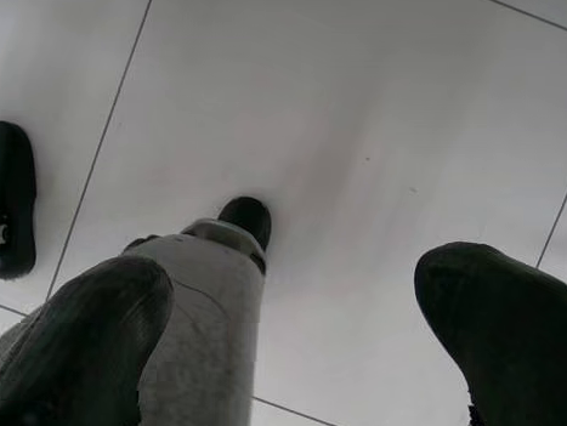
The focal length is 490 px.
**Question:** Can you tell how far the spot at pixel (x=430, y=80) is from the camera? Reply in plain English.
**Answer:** Judging by eye, the spot at pixel (x=430, y=80) is 56.4 centimeters from the camera.

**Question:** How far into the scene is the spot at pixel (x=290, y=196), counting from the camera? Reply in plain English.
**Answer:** From where the picture was taken, the spot at pixel (x=290, y=196) is about 57.8 centimeters away.

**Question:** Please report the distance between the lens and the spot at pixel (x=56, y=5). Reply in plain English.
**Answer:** The spot at pixel (x=56, y=5) is at a depth of 55.1 centimeters.

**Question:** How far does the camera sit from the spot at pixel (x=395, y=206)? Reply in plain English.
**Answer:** The z-distance from the camera to the spot at pixel (x=395, y=206) is 58.0 centimeters.

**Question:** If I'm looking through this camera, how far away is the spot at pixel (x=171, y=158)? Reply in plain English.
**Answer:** From the lens, the spot at pixel (x=171, y=158) is about 57.6 centimeters away.

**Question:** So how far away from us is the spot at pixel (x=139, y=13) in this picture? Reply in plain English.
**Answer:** The estimated depth of the spot at pixel (x=139, y=13) from the camera is 55.3 centimeters.

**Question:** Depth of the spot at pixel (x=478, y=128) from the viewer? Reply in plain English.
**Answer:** The depth of the spot at pixel (x=478, y=128) is 57.2 centimeters.

